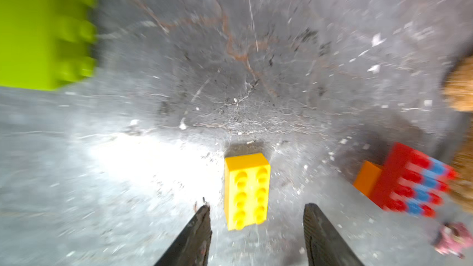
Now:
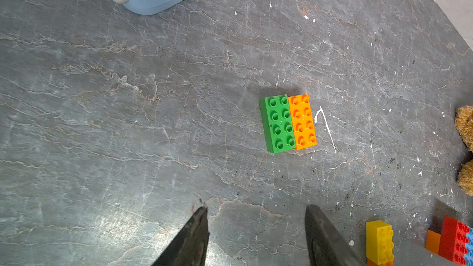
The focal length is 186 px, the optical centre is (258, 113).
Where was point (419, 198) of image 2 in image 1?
[361, 113]
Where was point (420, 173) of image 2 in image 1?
[373, 68]
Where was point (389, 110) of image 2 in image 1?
out of view
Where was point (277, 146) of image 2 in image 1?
out of view
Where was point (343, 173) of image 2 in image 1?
[148, 52]
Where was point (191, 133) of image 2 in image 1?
out of view
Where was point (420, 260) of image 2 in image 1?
[341, 200]
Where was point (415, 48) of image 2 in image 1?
out of view
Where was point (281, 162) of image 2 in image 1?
out of view
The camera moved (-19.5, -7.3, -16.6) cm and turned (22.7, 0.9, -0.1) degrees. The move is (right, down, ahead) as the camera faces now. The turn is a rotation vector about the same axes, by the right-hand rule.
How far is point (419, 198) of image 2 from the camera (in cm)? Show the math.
Same point in image 1: (361, 113)
Lens distortion: small, but non-square pixels can throw off triangulation
Depth by eye: about 34.1 cm
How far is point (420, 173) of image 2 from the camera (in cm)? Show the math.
Same point in image 1: (373, 68)
Lens distortion: small
Without the rotation = (373, 68) rotated by (-22.7, -0.9, 0.1) degrees = (367, 143)
Disparity in x = 367 - 420 = -53 px
Pixels from centre = 367 - 258 = 109 px
Depth = (focal length * move right - pixels from centre * move ahead) / disparity = (186 * (-19.5) - 109 * (-16.6)) / (-53) = (-3627 - (-1809.4)) / (-53) = -1817.6 / (-53) = 34.3 cm
